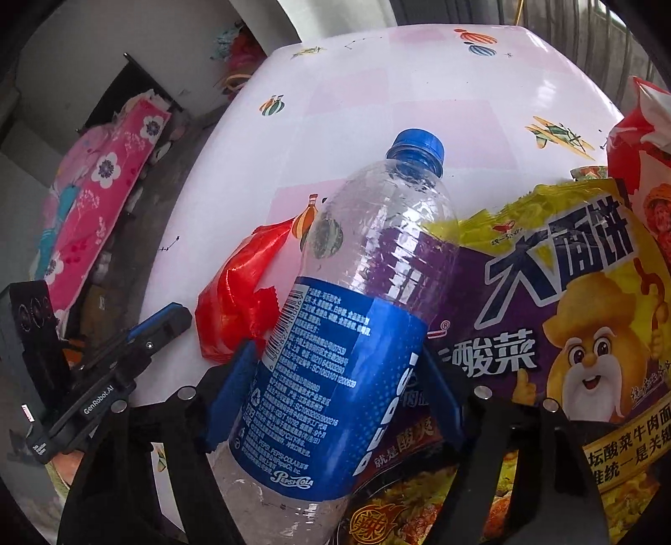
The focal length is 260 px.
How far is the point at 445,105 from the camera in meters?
0.17

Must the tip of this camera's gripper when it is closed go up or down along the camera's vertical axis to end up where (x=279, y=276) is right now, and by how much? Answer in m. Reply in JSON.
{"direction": "up", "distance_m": 0.036}

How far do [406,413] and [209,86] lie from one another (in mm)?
2119

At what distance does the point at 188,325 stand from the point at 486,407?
183 mm

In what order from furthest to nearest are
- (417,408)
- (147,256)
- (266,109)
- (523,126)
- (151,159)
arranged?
(151,159)
(147,256)
(266,109)
(523,126)
(417,408)

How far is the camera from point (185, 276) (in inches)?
8.03

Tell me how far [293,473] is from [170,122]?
242.4 cm

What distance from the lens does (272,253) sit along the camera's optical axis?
0.17 m

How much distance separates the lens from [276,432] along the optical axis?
73mm

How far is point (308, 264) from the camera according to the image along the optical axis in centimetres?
9.5

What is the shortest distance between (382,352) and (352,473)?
0.158 ft

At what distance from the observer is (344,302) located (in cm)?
8.0

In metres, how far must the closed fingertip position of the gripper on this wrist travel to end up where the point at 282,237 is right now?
0.08

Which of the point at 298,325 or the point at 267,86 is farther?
the point at 267,86

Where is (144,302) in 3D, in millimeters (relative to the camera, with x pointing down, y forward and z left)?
(28, 222, 204)

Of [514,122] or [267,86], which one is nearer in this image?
[514,122]

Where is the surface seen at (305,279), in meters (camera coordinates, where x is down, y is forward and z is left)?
(0.001, 0.091, 0.010)

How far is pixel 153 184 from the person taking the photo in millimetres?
1551

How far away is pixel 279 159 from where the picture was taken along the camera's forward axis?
21.4 centimetres

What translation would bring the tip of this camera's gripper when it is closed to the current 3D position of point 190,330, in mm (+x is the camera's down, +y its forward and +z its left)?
(7, 53, 117)

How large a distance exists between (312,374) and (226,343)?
78 mm

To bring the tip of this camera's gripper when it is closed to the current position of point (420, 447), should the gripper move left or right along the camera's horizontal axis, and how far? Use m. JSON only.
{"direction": "right", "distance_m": 0.037}

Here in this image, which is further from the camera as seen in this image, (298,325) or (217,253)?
(217,253)

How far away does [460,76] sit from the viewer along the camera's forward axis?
0.609 ft

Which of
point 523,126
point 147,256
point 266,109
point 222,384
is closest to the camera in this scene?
point 222,384

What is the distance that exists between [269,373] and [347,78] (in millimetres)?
312

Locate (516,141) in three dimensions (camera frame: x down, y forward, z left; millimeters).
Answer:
(-102, 140, -139)
